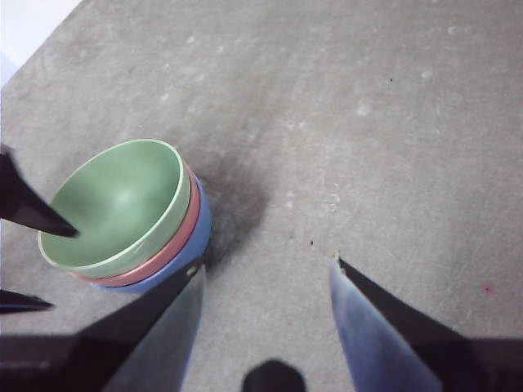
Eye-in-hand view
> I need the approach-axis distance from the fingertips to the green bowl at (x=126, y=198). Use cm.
27.3 cm
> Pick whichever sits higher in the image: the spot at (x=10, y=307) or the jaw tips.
the jaw tips
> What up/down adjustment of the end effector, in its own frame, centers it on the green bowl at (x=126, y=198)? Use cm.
down by 8.2 cm
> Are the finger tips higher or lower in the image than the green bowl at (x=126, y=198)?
lower
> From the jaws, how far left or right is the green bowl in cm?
left by 16.0 cm
